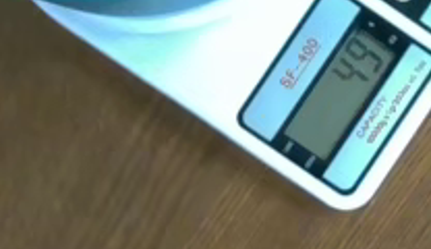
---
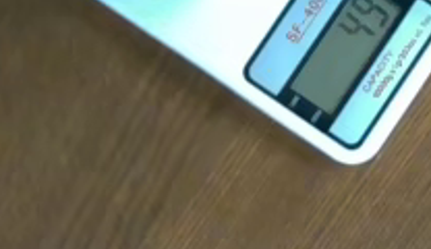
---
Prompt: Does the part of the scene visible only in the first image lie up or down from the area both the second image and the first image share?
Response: up

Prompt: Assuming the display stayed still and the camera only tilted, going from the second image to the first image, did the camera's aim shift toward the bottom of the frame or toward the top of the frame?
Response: toward the top of the frame

